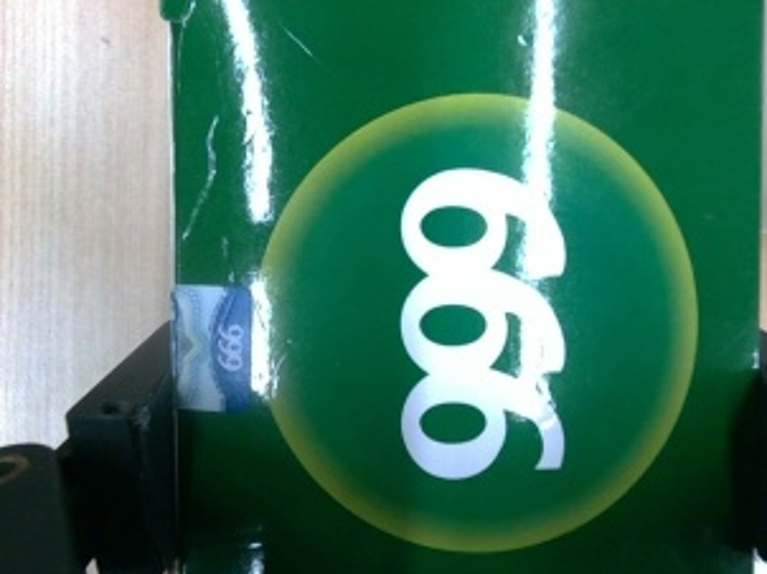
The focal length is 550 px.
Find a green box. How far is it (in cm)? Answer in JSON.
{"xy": [468, 181], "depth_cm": 6.0}
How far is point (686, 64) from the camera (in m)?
0.06
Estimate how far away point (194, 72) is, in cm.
6.2
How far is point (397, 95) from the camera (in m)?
0.06
